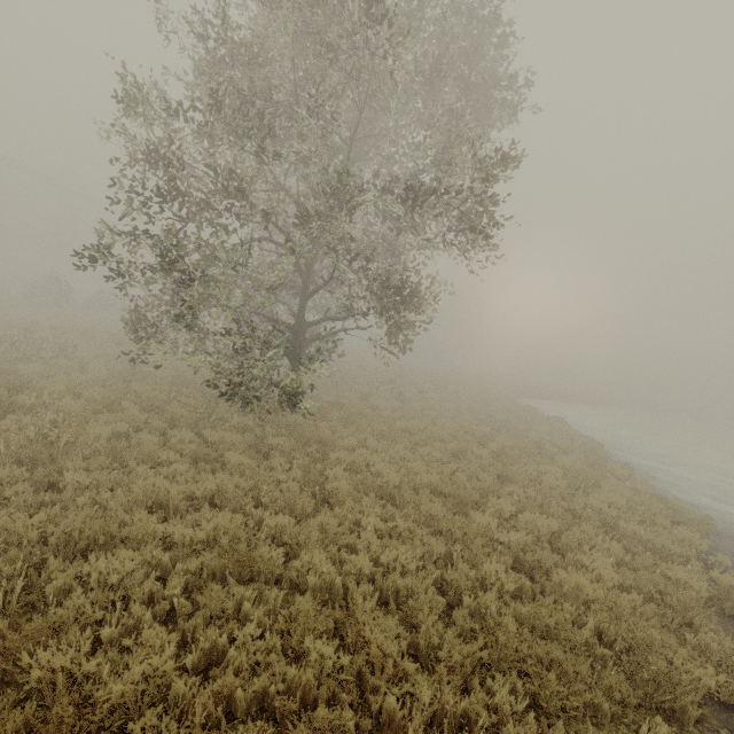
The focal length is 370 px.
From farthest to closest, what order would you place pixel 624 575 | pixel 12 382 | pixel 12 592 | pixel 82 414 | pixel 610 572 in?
1. pixel 12 382
2. pixel 82 414
3. pixel 624 575
4. pixel 610 572
5. pixel 12 592

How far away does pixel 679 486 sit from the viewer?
49.6ft

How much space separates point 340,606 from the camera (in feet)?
17.1

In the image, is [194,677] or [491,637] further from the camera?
[491,637]

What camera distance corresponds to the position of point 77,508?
5.55 metres

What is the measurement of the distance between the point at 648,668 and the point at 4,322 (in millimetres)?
29133

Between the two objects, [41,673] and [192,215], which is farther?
[192,215]

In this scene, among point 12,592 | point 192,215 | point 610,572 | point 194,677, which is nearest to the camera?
point 194,677

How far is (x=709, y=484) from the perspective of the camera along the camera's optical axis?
1659cm

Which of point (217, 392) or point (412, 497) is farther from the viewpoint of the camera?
point (217, 392)

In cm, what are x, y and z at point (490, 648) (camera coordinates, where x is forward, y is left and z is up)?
(457, -154, -351)

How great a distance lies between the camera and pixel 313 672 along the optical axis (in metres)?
3.79

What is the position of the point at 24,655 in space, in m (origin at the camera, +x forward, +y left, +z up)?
(3.16, 2.95, -2.49)

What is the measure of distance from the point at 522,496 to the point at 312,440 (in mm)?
5991

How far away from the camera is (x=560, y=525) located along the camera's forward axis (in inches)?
321

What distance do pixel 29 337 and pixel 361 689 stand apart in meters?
20.7

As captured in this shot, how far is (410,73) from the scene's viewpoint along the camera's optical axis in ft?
35.7

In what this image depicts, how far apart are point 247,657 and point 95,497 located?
413 centimetres

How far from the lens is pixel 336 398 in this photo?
57.7 feet

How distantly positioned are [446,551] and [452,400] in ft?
56.1

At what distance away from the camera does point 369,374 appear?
1141 inches
